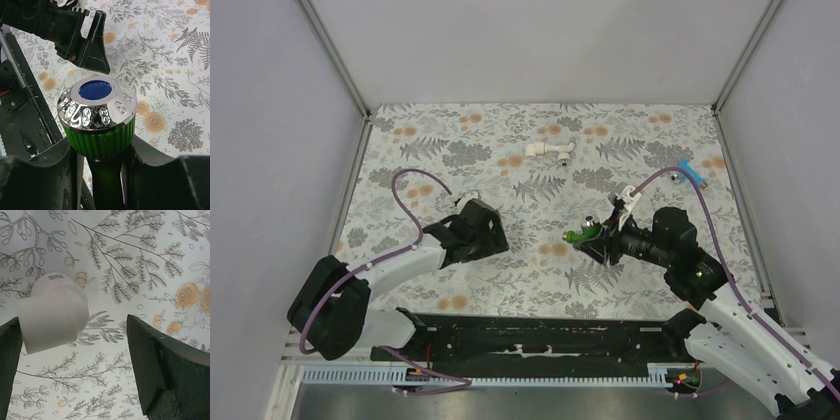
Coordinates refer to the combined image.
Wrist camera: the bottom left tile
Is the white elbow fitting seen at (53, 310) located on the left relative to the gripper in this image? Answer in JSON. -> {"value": true}
